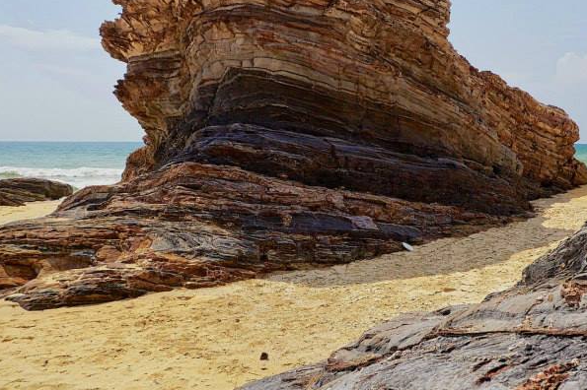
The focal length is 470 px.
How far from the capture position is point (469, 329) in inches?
137

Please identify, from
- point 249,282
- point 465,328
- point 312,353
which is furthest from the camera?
point 249,282

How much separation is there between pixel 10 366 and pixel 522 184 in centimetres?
1846

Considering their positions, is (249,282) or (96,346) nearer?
(96,346)

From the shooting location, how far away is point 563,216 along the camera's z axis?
53.0 feet

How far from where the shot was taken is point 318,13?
1364 cm

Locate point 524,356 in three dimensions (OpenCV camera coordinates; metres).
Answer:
(1.31, 0.92, 2.76)

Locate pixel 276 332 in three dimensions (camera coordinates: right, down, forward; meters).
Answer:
(-0.26, 2.06, 7.14)

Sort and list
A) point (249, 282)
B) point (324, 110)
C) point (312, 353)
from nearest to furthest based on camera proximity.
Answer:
point (312, 353)
point (249, 282)
point (324, 110)

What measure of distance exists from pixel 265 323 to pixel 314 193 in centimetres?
518

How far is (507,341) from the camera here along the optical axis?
3.03 metres

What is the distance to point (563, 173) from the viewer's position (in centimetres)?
2407

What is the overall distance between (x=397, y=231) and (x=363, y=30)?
20.1ft

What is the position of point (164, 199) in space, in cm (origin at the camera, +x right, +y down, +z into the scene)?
(-321, 10, 1163)

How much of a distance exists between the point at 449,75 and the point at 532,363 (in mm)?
14673

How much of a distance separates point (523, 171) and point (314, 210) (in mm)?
13801

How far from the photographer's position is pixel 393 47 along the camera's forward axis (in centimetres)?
1461

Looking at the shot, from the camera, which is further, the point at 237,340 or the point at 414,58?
the point at 414,58

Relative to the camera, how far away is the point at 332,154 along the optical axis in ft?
43.4

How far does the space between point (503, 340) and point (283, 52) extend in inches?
454

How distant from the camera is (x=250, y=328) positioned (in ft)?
24.1

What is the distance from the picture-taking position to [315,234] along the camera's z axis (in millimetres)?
11347

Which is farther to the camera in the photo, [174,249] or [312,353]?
[174,249]
